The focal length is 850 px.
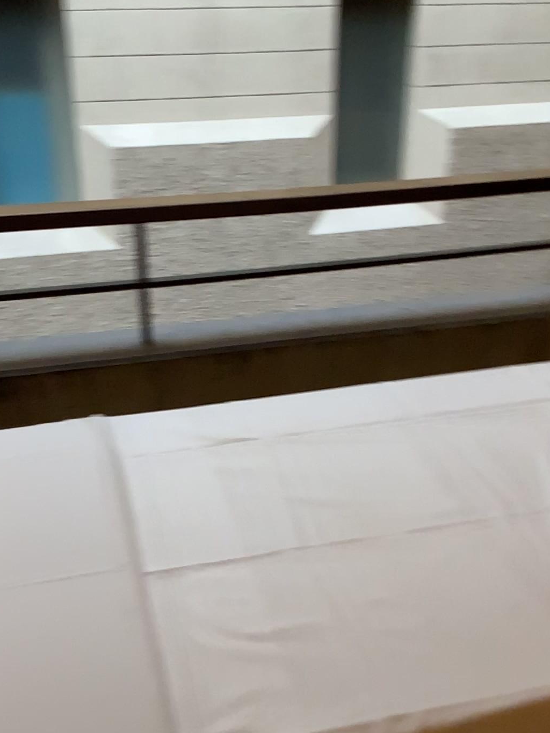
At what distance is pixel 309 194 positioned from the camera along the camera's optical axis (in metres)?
2.60

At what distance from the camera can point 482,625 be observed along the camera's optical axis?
3.73ft

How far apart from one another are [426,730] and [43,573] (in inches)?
22.4

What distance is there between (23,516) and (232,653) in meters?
0.45

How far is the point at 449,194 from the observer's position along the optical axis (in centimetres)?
269

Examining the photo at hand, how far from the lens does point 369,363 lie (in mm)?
2712

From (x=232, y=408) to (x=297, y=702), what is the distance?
75 centimetres

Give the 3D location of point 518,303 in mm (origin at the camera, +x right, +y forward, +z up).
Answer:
(840, 2956, 218)

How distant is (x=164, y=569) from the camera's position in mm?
1238

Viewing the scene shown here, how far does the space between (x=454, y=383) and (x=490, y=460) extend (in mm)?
287

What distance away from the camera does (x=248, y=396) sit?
2.56 metres

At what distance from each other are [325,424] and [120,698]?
735 mm

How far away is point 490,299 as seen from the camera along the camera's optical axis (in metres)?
2.95

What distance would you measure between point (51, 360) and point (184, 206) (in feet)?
1.95

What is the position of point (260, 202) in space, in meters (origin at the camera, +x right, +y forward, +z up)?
(-0.04, 2.53, 0.49)

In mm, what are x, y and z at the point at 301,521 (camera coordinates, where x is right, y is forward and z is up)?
(41, 1352, -243)

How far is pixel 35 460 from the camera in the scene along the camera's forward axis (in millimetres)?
1505

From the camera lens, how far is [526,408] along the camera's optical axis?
170 cm
